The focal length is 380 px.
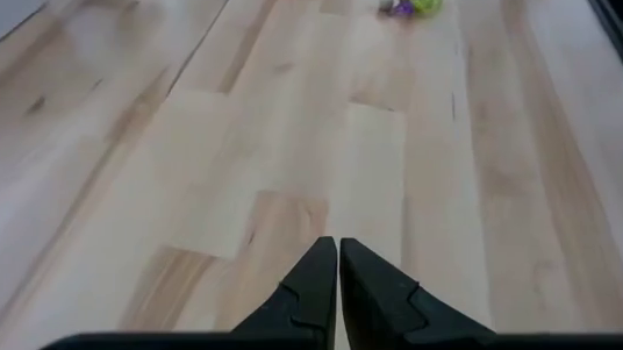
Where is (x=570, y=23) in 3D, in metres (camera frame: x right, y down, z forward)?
(0.253, -0.148, 0.375)

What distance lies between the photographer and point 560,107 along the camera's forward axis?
29.3 cm

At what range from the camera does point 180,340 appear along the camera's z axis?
34 millimetres

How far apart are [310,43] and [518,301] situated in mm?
249

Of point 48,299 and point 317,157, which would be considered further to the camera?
point 317,157

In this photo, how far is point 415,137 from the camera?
10.34 inches

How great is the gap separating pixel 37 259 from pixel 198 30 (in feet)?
0.74

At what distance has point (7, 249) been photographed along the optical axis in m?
0.19

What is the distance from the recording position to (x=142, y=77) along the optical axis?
28.7cm

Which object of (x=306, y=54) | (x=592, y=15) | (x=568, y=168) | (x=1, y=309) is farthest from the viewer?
(x=592, y=15)

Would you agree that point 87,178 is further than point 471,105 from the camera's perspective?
No

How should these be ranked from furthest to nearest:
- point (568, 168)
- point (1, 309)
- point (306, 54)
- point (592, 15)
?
point (592, 15), point (306, 54), point (568, 168), point (1, 309)

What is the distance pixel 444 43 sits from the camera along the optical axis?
1.114 feet

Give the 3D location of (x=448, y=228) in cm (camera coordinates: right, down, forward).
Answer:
(7.9, 3.1, 21.7)

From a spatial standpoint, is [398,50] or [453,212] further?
[398,50]

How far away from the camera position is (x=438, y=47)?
1.103 feet

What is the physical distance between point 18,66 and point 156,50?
10.3cm

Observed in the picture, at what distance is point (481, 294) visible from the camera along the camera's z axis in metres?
0.19

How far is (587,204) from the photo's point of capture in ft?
0.77

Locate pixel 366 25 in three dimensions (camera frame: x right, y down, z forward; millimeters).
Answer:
(51, -138, 352)

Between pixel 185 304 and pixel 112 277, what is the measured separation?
0.04m

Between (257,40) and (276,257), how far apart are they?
0.679ft
